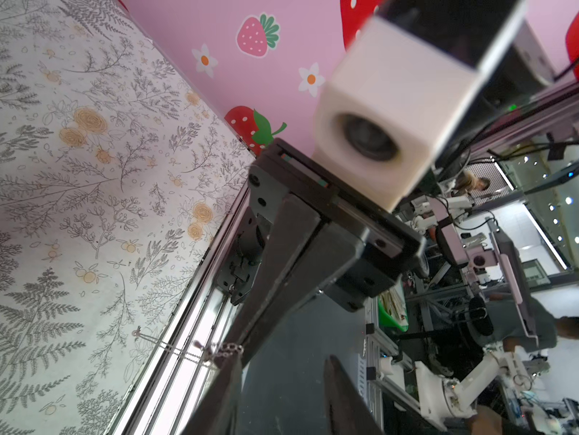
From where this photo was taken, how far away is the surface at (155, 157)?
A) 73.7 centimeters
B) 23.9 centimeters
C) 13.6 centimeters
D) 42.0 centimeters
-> D
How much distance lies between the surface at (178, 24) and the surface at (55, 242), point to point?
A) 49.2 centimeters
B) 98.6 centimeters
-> A
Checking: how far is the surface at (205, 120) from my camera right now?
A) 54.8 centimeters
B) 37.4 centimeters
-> A
